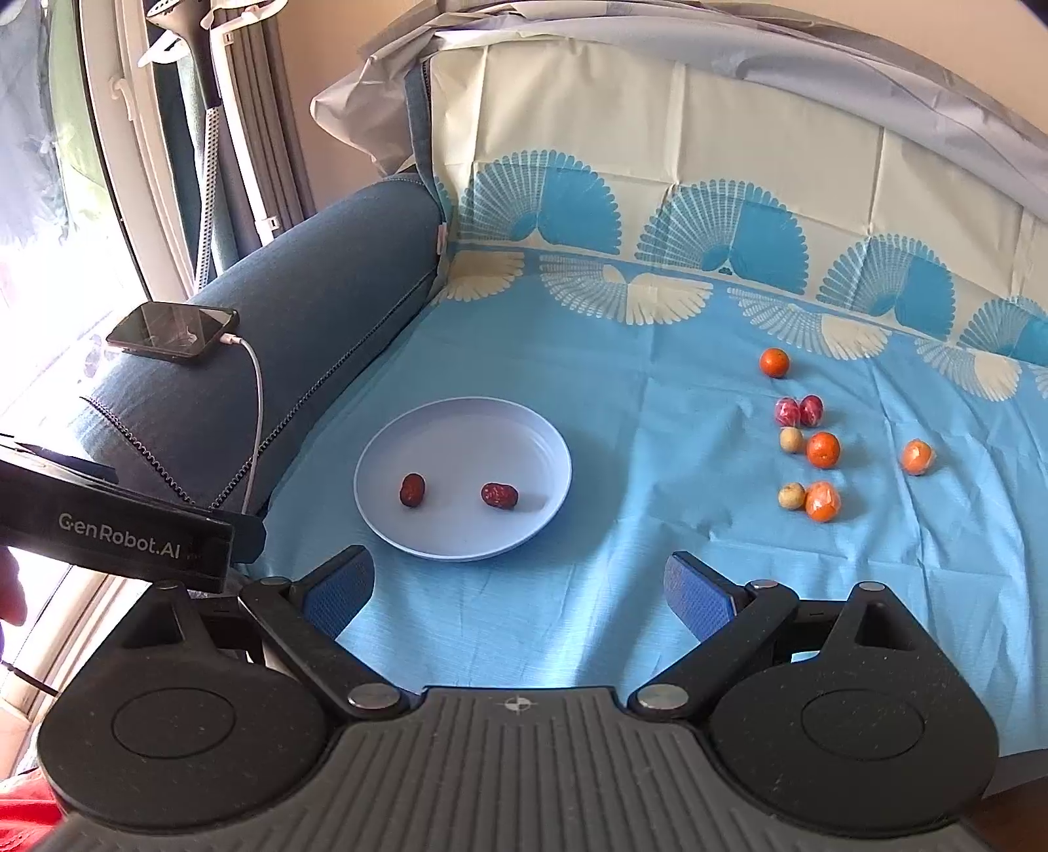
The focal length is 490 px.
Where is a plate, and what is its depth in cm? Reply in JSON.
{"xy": [467, 442], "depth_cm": 48.6}
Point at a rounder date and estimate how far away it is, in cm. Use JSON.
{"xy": [500, 495], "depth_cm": 42.0}
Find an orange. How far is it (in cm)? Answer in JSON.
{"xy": [824, 501], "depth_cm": 38.2}
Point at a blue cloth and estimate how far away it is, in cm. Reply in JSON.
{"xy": [667, 427], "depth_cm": 50.1}
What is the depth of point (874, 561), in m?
0.352
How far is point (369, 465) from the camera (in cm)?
45.1
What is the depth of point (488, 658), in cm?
33.6
